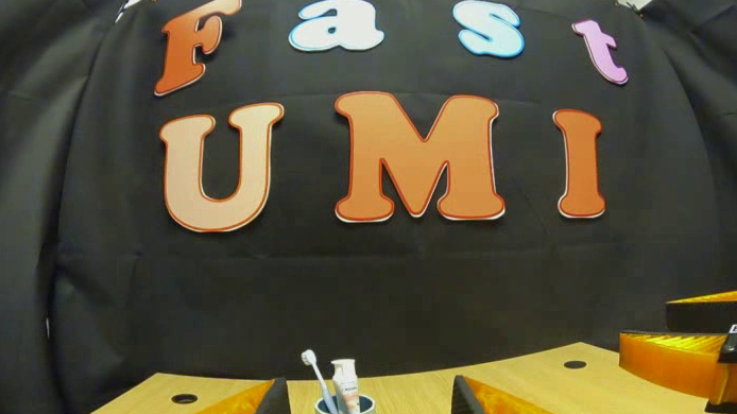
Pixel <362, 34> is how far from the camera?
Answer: Pixel <362, 34> sits about 75.9 cm away.
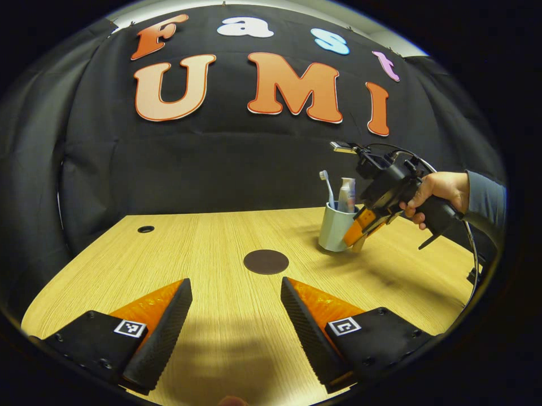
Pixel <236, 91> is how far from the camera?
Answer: Pixel <236, 91> sits about 50.6 cm away.
